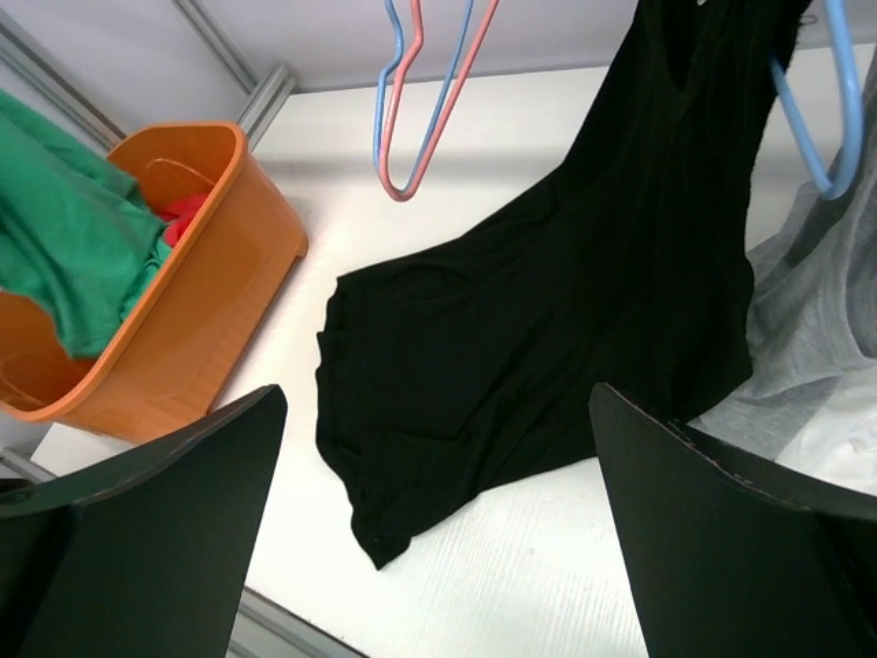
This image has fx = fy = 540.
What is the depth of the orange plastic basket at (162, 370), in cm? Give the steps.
Actual span ≈ 33.1 cm
Opposite edges: (51, 419), (254, 160)
Span in pixels = √((254 - 51)² + (419 - 160)²) = 329 px
Distance = focal length · actual span / span in pixels = 540 · 33.1 / 329 = 54.3 cm
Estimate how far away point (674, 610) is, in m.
0.099
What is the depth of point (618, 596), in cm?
39.2
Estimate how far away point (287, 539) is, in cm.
51.7
